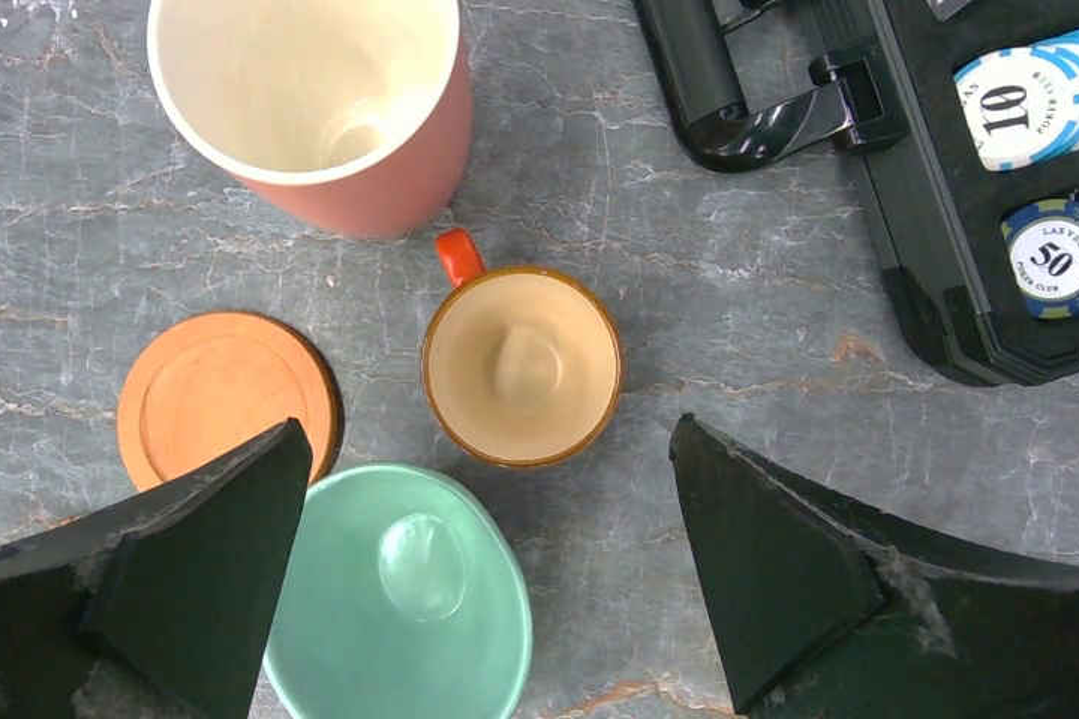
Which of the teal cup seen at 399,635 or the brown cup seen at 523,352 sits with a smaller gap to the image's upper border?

The brown cup.

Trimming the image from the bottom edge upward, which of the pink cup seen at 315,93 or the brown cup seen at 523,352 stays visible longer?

The pink cup.

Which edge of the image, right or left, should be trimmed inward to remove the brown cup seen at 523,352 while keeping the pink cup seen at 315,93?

Right.

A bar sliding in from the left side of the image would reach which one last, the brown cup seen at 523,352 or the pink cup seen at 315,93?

The brown cup.

